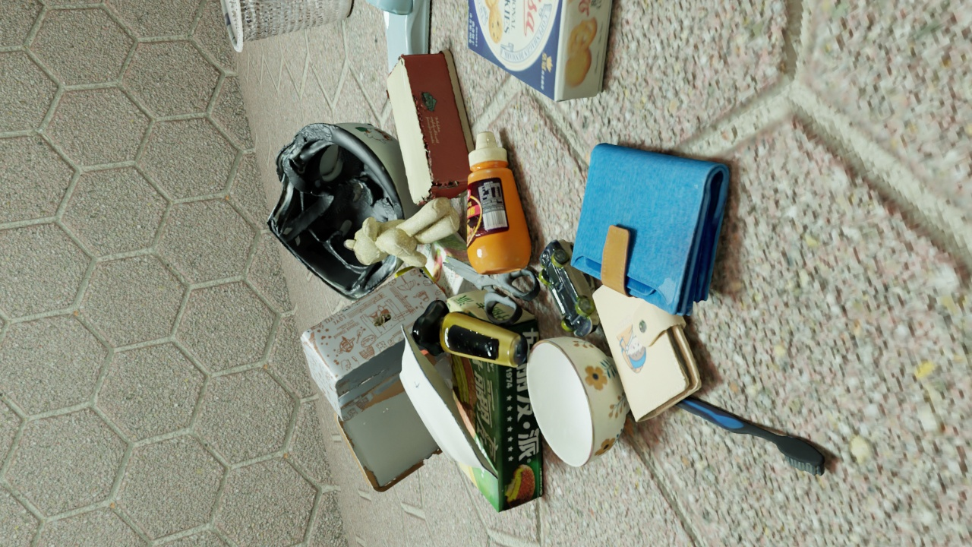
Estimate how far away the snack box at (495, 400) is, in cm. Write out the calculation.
Edge pixels: (486, 291), (495, 510)
Actual size ≈ 25.9 cm
Apparent size = sqrt((495 - 486)^2 + (510 - 291)^2) = 219 px
Focal length ≈ 700 px
Depth = focal length * actual size / apparent size = 700 * 25.9 / 219 = 82.8 cm
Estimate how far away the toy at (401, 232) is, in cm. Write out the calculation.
Edge pixels: (345, 246), (457, 212)
Actual size ≈ 14.4 cm
Apparent size = sqrt((457 - 345)^2 + (246 - 212)^2) = 117 px
Depth = focal length * actual size / apparent size = 700 * 14.4 / 117 = 86.2 cm
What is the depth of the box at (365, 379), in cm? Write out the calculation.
Edge pixels: (352, 303), (438, 452)
Actual size ≈ 22.2 cm
Apparent size = sqrt((438 - 352)^2 + (452 - 303)^2) = 172 px
Depth = focal length * actual size / apparent size = 700 * 22.2 / 172 = 90.3 cm
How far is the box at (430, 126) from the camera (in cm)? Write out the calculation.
Edge pixels: (417, 54), (450, 199)
Actual size ≈ 17.8 cm
Apparent size = sqrt((450 - 417)^2 + (199 - 54)^2) = 149 px
Depth = focal length * actual size / apparent size = 700 * 17.8 / 149 = 83.6 cm
